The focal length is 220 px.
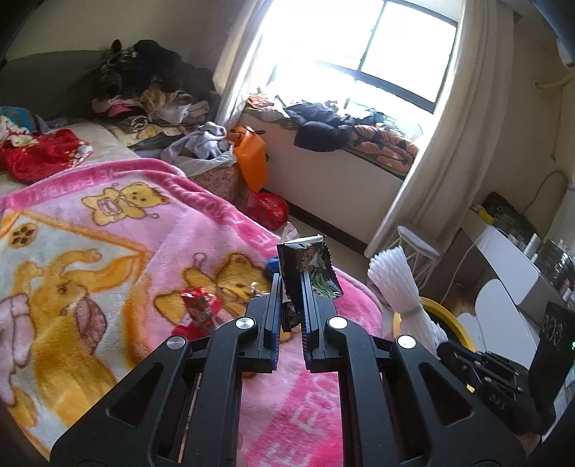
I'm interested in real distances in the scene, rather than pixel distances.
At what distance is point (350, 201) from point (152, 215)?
135.2cm

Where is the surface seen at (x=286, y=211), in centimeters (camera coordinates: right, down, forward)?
(-0.8, -13.3, 163.8)

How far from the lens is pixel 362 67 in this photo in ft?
5.542

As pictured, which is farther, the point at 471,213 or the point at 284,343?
the point at 471,213

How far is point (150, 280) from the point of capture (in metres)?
0.252

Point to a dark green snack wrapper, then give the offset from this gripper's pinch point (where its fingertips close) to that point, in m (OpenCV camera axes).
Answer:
(308, 266), offset (0.012, -0.014, -0.012)

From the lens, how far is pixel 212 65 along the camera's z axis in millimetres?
1514

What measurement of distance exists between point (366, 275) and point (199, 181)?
4.062 feet

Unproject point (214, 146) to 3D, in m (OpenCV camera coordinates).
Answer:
(-0.476, -0.536, 1.314)

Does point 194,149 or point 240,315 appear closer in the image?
point 240,315

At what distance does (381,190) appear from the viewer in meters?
1.397

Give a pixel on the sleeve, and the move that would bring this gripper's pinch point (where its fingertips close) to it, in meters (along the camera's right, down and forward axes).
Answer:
(398, 283), offset (0.103, 0.015, 0.051)

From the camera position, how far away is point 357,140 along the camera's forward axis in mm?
1360

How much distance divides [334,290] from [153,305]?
0.234 meters

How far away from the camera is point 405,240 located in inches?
42.25

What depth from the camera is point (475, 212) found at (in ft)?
3.294

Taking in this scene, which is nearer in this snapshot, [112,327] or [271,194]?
[112,327]

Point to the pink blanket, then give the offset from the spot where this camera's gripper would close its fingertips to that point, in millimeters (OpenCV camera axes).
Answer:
(107, 230), offset (-335, -32, 181)

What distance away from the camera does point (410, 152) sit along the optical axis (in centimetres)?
123.1

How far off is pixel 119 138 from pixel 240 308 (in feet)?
4.592
